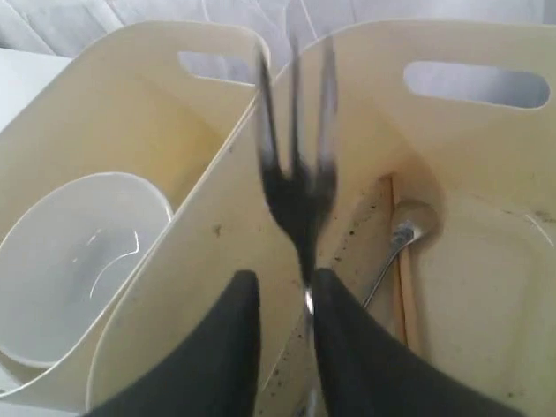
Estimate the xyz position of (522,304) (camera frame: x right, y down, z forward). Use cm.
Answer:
(14.5, 5.7, 26.5)

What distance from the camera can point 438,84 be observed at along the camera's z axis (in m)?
0.379

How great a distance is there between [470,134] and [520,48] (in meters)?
0.067

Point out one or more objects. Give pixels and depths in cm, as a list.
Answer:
- steel spoon [408,223]: 31.1 cm

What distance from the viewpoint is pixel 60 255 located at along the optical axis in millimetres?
312

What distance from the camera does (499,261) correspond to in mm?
280

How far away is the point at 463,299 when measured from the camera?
0.892 feet

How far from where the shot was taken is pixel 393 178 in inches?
12.68

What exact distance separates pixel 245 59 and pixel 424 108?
12.9 cm

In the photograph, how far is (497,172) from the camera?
0.284 meters

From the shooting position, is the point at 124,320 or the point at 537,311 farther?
the point at 537,311

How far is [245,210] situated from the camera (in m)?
0.251

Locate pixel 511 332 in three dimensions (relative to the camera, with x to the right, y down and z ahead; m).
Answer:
(0.135, 0.071, 0.258)

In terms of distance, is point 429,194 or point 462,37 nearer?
point 462,37

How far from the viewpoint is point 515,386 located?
24.3 centimetres

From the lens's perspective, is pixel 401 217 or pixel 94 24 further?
pixel 94 24

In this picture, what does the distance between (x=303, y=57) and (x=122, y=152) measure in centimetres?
22.2

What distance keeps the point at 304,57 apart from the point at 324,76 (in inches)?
0.85
